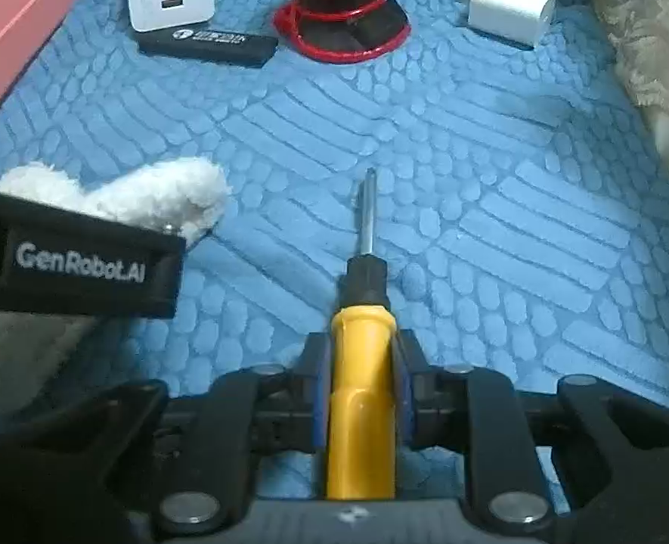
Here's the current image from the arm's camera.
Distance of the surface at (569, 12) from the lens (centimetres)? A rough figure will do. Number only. 31
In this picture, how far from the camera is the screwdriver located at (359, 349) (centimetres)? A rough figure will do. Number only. 14
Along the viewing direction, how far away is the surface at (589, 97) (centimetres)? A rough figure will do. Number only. 26
